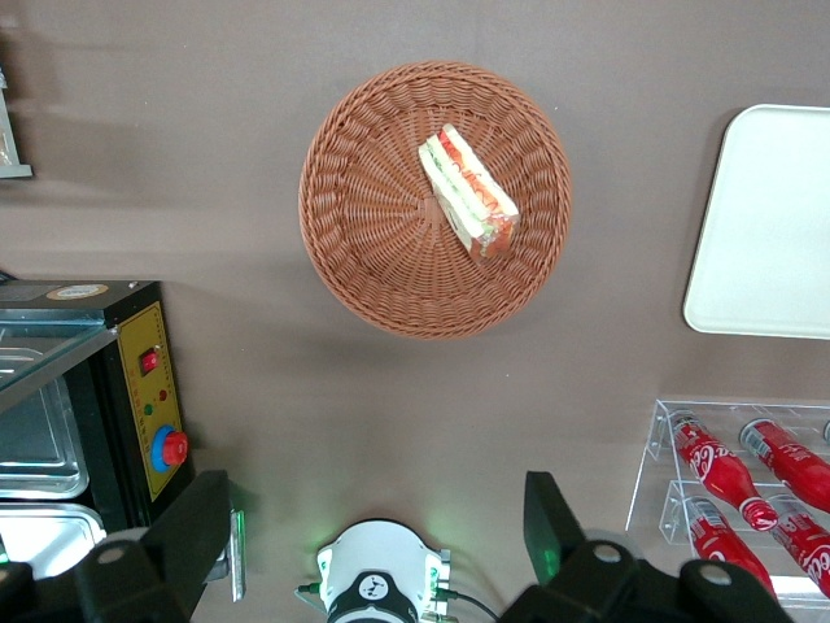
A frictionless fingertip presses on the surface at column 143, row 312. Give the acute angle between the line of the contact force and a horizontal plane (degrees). Approx. 2 deg
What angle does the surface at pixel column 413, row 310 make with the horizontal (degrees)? Approx. 56 deg
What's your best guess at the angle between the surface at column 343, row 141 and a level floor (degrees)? Approx. 50 deg
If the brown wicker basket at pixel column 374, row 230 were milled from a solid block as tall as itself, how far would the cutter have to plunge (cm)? Approx. 5 cm
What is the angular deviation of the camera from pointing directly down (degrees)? Approx. 19 deg
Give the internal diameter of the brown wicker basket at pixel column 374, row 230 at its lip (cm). Approx. 28 cm
